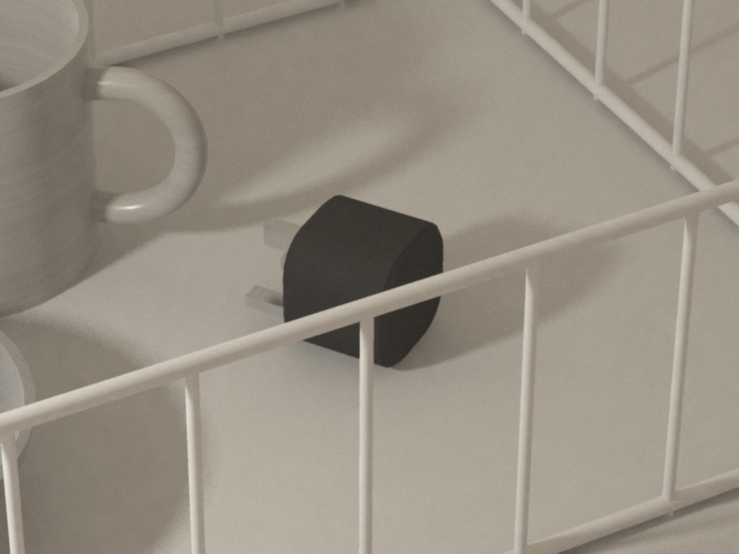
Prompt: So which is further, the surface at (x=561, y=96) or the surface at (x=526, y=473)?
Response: The surface at (x=561, y=96)

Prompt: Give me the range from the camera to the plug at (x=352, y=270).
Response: Approx. 87.0 cm

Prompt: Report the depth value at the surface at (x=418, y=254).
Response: Approx. 87.7 cm

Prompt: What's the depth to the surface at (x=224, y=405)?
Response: Approx. 87.6 cm

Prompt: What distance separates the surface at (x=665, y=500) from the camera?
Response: Approx. 83.4 cm

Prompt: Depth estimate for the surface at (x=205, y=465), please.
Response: Approx. 85.4 cm

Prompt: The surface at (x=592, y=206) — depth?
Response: Approx. 95.9 cm

